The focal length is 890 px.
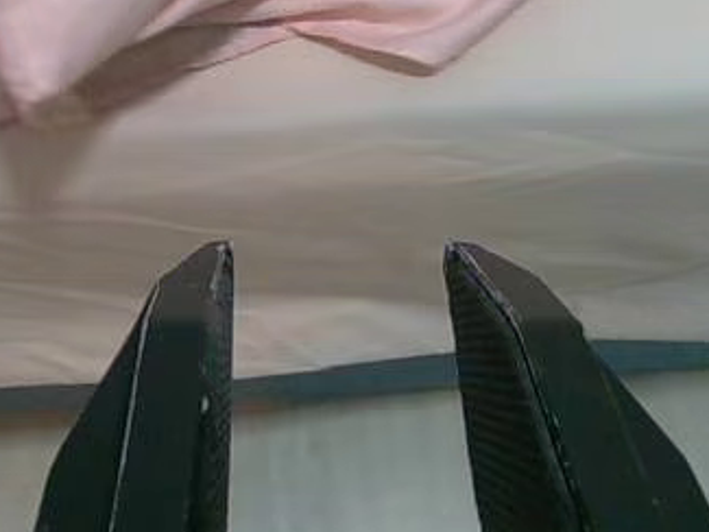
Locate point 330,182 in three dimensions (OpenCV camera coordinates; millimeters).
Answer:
(-12, -41, 432)

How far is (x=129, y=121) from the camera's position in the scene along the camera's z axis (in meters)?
0.393

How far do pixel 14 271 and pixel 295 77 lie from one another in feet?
0.640

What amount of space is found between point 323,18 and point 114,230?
152mm

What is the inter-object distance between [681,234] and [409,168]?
0.179m

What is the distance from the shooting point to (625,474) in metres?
0.077

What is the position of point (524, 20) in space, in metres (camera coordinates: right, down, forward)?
(0.083, -0.120, 0.429)

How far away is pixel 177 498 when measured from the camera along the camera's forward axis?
2.83 inches

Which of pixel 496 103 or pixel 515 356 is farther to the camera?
pixel 496 103

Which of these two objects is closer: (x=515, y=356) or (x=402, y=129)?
(x=515, y=356)

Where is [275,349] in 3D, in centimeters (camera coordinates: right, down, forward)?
(-4.9, 5.1, 55.6)

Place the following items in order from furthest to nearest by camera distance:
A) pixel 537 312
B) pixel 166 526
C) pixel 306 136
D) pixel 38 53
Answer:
pixel 306 136
pixel 38 53
pixel 537 312
pixel 166 526

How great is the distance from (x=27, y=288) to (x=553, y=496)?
0.460 metres

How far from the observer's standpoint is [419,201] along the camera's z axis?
452 millimetres

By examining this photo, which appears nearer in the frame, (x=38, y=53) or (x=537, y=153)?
(x=38, y=53)

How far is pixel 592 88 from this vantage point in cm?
41.9

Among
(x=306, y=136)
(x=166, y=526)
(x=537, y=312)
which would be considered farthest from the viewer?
(x=306, y=136)

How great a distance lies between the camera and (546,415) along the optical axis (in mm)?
82

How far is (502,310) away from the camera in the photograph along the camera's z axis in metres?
0.094

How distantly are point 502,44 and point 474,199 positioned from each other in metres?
0.078

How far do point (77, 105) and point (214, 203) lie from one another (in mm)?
86

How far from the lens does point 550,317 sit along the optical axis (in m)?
0.093

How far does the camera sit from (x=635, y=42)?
0.429m
